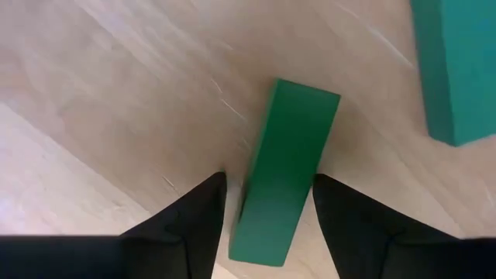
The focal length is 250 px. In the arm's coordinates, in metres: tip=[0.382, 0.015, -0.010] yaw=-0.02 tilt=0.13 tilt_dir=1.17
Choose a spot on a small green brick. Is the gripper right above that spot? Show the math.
Small green brick: at (289, 167)
Spot straight below the gripper: (273, 185)
Error right in the image ≈ 0.005 m
Error up in the image ≈ 0.012 m
Image right, in the arm's axes = (cos(yaw), sin(yaw)) = (cos(-0.02), sin(-0.02)) = (1.000, -0.020)
Image up, in the arm's axes = (-sin(yaw), cos(yaw)) = (0.020, 1.000)
Move = error right × image right + error up × image up = 0.005 × (1.000, -0.020) + 0.012 × (0.020, 1.000) = (0.005, 0.012) m
Target = tip + move = (0.382, 0.015) + (0.005, 0.012) = (0.387, 0.027) m
Length of the move = √(0.005² + 0.012²) = 0.013 m
Lined up (within 0.02 m)? 0.013 < 0.02, so yes
